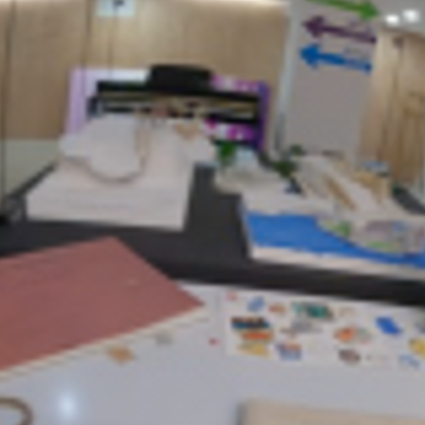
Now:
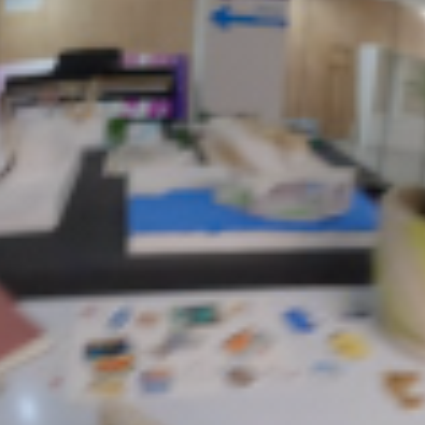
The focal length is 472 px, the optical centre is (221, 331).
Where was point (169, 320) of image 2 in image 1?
[293, 311]
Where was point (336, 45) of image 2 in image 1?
[413, 92]
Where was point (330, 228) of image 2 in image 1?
[411, 263]
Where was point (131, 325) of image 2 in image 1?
[266, 310]
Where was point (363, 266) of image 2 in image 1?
out of view
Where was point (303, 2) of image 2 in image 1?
[387, 47]
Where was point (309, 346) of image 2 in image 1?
[397, 345]
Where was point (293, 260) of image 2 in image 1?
[381, 284]
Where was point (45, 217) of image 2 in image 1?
[174, 218]
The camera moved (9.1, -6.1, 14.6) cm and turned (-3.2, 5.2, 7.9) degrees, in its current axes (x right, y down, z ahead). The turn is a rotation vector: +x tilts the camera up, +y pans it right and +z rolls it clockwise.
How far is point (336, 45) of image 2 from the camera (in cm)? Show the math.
Same point in image 1: (413, 92)
Lens distortion: too large to triangulate
Depth ≈ 480.4 cm
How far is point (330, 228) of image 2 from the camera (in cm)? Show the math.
Same point in image 1: (411, 263)
Lens distortion: too large to triangulate
Depth ≈ 73.8 cm
